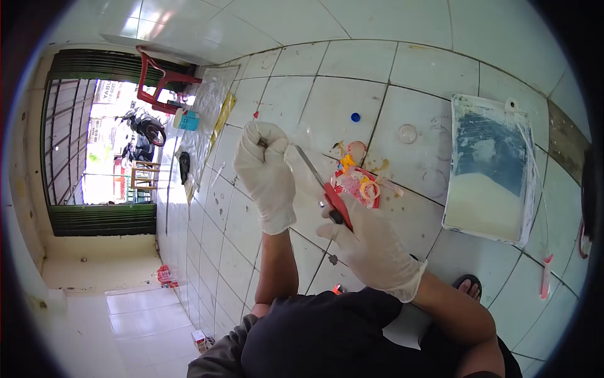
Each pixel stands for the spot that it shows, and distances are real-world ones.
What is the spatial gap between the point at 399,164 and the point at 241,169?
0.456m

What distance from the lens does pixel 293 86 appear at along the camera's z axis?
0.755 m

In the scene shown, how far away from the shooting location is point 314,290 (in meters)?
0.681

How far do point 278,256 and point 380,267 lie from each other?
0.519 feet

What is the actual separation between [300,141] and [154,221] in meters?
3.297

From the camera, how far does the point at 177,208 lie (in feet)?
5.692

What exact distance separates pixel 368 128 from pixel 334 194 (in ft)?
1.380

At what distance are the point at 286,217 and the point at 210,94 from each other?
5.033 feet

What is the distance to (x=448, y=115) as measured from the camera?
40.9 centimetres

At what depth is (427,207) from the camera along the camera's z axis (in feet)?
1.486

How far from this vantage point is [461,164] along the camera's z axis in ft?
1.217

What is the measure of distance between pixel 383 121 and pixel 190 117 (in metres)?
1.468

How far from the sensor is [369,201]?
53.5cm

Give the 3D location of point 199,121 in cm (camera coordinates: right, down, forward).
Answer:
(-86.1, -59.3, 137.9)

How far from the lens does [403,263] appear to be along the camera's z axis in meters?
0.179

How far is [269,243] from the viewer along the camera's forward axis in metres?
0.268

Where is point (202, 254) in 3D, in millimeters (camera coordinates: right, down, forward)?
(-763, 475, 1298)

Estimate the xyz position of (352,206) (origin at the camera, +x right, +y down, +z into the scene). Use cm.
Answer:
(5.8, 1.6, 22.0)
